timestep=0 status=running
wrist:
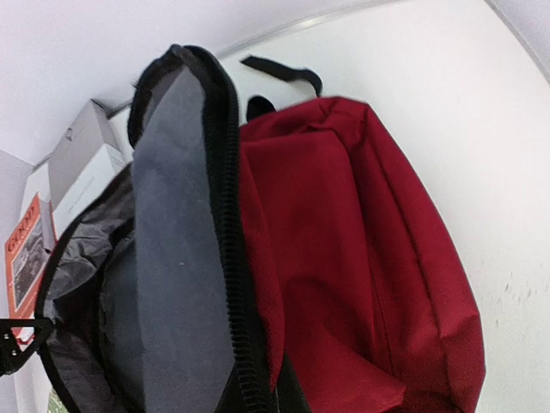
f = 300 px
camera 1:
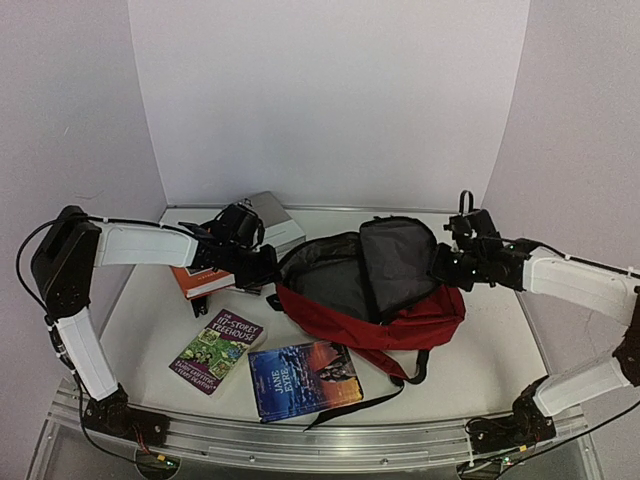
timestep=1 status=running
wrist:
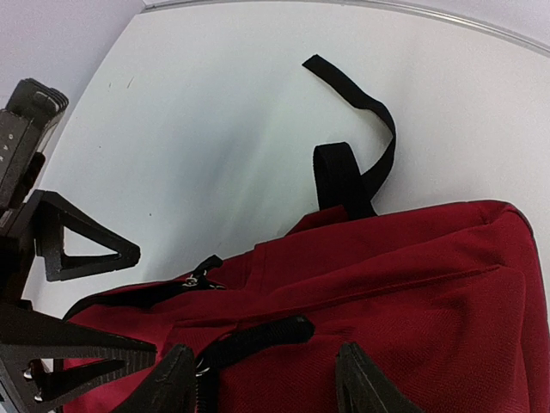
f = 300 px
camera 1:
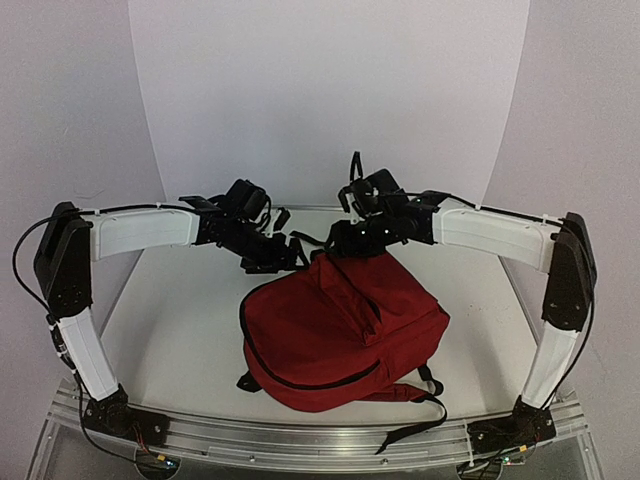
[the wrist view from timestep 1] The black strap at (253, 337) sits 115 mm from the camera.
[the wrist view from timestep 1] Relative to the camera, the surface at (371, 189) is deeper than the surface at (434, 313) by 153 mm.
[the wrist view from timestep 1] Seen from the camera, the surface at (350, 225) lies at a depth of 191 mm.
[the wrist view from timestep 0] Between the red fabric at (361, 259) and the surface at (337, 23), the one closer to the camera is the red fabric at (361, 259).
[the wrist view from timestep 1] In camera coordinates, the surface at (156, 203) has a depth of 354 mm.
